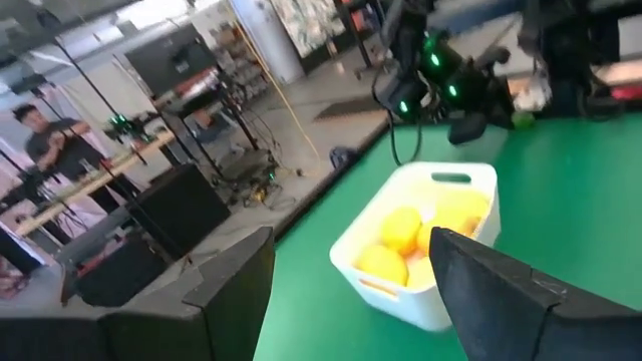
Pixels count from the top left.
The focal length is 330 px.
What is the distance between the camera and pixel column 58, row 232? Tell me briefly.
The camera is 2.65 m from pixel column 58, row 232.

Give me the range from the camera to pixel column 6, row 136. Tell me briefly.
The depth is 2.64 m.

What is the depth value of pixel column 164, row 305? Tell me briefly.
Around 0.06 m.

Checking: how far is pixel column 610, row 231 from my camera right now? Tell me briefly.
That's 0.34 m.

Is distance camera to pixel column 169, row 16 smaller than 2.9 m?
No

